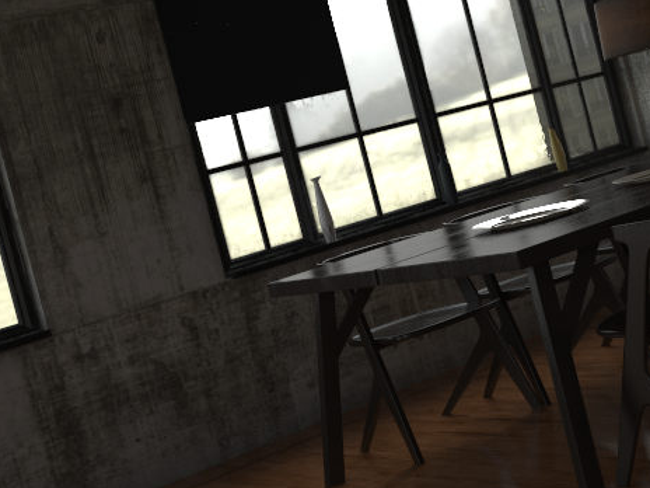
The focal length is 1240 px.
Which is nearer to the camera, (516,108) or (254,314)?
(254,314)

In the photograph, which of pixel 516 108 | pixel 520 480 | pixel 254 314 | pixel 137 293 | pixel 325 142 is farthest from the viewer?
pixel 516 108

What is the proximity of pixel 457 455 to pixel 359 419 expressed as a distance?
1.36 metres

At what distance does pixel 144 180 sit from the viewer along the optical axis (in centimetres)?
684

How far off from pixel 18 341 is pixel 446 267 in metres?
2.52

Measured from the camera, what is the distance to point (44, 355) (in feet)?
21.0

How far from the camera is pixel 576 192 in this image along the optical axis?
6.53 m

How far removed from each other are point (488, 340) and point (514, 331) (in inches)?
5.7

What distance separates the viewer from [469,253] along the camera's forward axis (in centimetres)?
486

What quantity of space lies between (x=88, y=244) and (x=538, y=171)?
11.7ft

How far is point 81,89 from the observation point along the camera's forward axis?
667 centimetres

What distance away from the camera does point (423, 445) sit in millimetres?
6238

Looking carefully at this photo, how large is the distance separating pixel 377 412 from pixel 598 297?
5.34ft

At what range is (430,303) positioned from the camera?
7.99 meters

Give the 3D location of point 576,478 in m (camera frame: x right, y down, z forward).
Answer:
(1.00, 0.94, 5.09)

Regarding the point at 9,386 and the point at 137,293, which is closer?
the point at 9,386

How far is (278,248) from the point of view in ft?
24.4

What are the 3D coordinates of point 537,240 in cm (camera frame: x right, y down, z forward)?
(79, -1, 470)

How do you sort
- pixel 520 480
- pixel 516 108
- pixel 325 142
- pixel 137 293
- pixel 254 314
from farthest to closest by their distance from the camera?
pixel 516 108 > pixel 325 142 > pixel 254 314 > pixel 137 293 > pixel 520 480

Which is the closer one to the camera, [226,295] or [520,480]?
[520,480]

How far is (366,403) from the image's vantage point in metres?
7.60

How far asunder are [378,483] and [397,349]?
2.10m

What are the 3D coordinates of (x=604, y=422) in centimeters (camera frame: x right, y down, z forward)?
(128, 82, 584)
